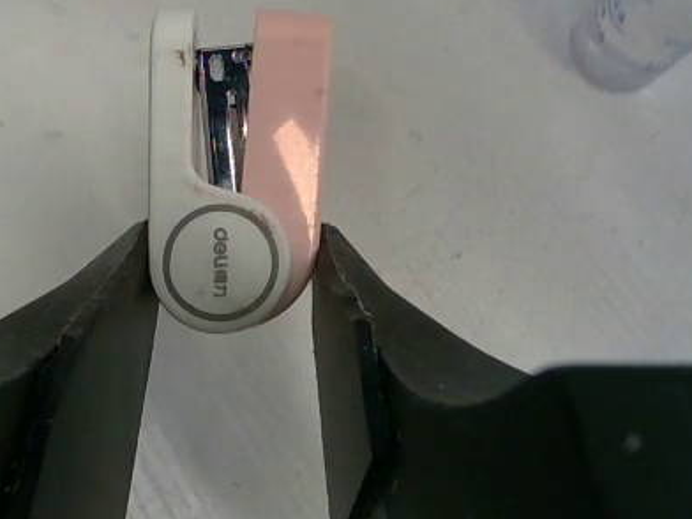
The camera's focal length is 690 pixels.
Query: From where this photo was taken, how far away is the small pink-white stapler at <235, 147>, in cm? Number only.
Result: 13
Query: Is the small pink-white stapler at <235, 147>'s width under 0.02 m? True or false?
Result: False.
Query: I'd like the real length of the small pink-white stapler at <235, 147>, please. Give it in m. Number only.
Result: 0.05
